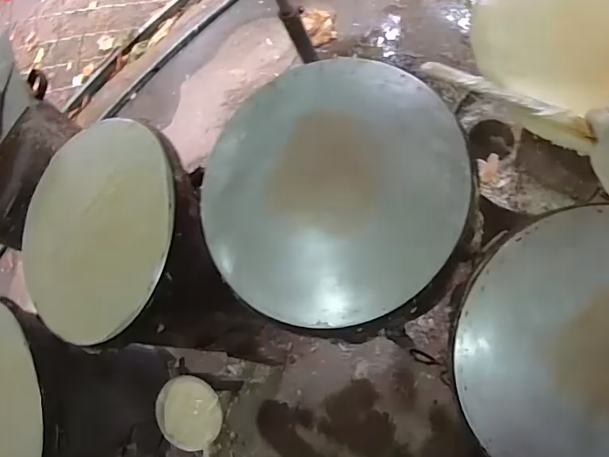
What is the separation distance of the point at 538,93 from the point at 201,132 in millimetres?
1477

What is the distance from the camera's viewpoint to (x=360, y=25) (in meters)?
1.753

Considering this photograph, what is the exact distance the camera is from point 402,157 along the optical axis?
0.639 meters

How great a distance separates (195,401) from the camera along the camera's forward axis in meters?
0.601

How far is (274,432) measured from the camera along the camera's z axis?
1.442 m

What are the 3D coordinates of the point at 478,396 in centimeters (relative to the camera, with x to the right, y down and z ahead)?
(20.3, 21.1, 55.0)

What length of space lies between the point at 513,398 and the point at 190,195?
0.582 meters

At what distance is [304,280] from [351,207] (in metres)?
0.117

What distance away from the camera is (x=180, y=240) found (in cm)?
75.8

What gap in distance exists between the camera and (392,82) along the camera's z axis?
26.89 inches

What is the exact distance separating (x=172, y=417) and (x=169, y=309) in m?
0.227

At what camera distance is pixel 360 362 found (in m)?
1.396

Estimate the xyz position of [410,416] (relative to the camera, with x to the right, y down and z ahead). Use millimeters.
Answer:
(274, 545, 1313)

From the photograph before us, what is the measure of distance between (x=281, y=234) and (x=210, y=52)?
1.503 m

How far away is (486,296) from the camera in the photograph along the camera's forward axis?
0.572 m

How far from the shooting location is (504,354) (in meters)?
0.544

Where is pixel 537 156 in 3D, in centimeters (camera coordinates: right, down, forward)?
(44.3, -14.0, 85.0)
